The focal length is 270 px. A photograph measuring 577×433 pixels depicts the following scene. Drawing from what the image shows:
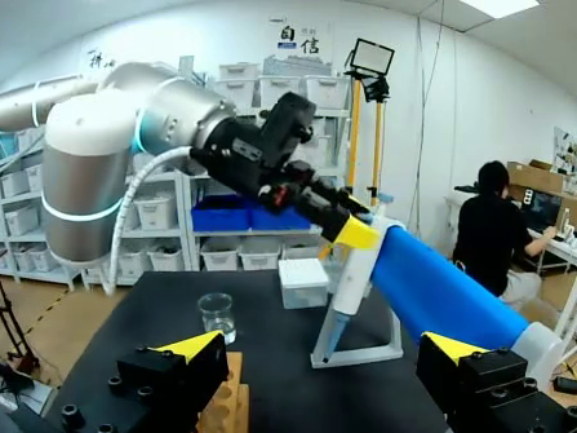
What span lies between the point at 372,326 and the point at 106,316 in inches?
80.79

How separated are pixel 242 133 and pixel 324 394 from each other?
0.37 meters

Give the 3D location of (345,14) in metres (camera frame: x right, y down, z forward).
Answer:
(0.452, -1.923, 2.023)

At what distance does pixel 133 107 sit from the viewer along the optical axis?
9.22 inches

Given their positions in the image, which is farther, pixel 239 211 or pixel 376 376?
pixel 239 211

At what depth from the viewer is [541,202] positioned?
131.2 centimetres

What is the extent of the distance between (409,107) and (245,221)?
1823mm

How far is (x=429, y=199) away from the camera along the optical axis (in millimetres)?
2498

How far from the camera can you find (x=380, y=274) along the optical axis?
0.28 meters

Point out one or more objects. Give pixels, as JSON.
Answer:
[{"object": "beaker", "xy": [214, 314]}]

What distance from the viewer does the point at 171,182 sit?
2285mm

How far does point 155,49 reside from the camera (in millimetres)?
2018

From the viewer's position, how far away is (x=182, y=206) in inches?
73.47

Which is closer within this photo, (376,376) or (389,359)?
(376,376)

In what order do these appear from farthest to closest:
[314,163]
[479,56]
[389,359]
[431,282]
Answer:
[479,56]
[314,163]
[389,359]
[431,282]

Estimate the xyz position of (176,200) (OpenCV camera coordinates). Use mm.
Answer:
(-876, -132, 1998)

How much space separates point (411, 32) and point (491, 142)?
4.922ft

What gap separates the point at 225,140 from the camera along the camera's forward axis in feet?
0.85
